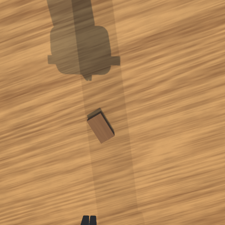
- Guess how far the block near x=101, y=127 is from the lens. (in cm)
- ~34.2 centimeters.
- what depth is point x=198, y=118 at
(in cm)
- ~36.2 centimeters.
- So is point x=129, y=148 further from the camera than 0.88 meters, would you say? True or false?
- False.
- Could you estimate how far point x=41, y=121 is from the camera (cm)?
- ~35.7 centimeters.
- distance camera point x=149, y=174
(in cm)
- ~38.4 centimeters.
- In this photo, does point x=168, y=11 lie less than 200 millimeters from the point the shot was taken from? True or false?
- False.
